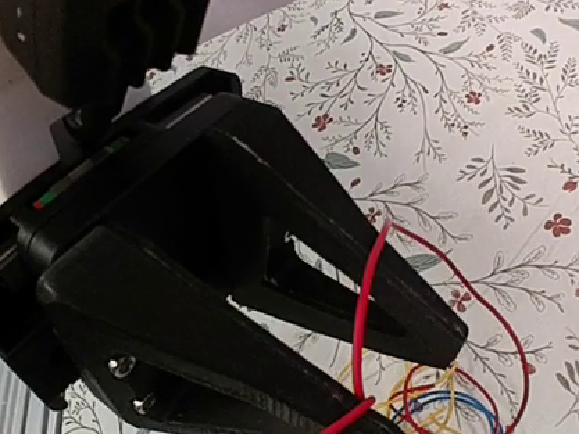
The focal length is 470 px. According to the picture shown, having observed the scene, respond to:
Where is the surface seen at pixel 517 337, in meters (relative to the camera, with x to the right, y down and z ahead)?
(0.127, 0.064, 0.235)

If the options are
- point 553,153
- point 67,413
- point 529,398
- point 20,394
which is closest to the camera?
point 529,398

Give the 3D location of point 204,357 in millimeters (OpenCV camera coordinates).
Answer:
(-15, 25, 81)

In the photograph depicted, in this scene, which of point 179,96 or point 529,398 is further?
point 529,398

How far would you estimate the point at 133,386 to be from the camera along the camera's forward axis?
0.105 m

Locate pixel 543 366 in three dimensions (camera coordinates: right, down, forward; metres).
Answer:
(0.137, 0.077, 0.220)

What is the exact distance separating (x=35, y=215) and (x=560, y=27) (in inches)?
16.67

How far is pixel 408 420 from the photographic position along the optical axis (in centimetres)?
22.3

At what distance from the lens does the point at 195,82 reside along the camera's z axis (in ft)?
0.433

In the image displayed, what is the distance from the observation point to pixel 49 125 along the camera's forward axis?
97 mm

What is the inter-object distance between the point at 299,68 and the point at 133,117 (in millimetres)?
356

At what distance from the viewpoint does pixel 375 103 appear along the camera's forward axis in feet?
1.248

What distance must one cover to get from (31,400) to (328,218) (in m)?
0.364

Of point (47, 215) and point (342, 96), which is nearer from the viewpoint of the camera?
point (47, 215)

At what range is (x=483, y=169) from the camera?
0.304m

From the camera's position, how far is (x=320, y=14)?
49.6 centimetres

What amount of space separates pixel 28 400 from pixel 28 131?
351mm

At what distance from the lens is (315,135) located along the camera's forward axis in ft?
1.267

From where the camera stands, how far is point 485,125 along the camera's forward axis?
0.323 m

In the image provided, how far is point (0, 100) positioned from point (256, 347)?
71 mm

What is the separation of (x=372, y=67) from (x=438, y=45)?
0.208 feet

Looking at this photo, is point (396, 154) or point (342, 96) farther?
point (342, 96)

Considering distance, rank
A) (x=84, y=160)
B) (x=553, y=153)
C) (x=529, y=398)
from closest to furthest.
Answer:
(x=84, y=160), (x=529, y=398), (x=553, y=153)
